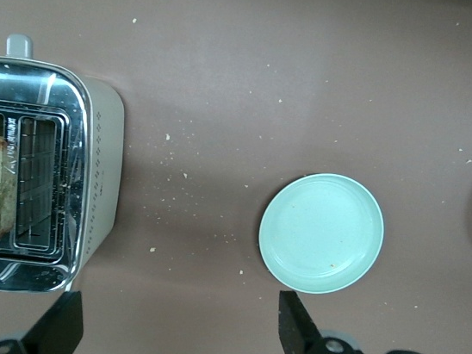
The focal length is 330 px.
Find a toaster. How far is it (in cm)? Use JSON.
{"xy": [59, 118], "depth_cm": 33.1}
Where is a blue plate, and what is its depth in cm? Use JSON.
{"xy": [321, 232], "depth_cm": 54.1}
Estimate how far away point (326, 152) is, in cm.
52.7
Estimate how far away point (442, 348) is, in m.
0.588
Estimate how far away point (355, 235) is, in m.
0.542
